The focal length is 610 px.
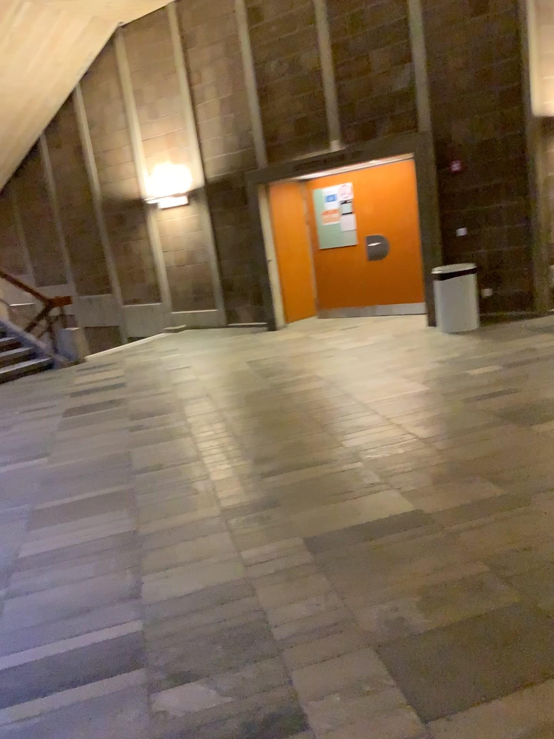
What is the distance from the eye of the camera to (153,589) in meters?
2.62

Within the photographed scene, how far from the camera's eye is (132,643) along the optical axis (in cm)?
227

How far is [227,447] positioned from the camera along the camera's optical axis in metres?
4.19

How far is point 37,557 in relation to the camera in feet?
10.0

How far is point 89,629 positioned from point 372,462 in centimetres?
184

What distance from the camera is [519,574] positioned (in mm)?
2336

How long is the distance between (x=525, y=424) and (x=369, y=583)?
188 centimetres

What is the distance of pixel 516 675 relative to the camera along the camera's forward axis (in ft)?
6.09

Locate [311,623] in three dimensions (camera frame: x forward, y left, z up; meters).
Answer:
(2.24, -0.13, -0.96)

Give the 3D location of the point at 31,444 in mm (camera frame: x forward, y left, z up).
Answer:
(4938, 1965, -670)

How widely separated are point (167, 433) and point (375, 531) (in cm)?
227

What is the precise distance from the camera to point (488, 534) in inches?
104

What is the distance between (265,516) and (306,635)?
985 mm

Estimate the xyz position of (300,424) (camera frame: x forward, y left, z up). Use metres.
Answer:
(4.44, -0.18, -0.46)

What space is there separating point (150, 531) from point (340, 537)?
3.29 feet

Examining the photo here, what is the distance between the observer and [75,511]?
355 cm

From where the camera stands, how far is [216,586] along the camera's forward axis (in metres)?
2.57

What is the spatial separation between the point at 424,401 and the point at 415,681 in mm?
2847
